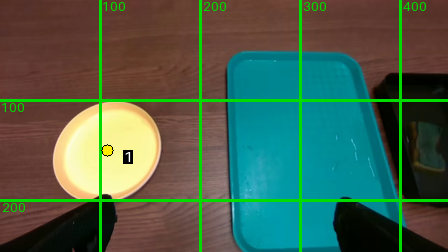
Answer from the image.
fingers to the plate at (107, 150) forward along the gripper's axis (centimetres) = 28.6
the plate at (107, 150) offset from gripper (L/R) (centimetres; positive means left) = +21.8
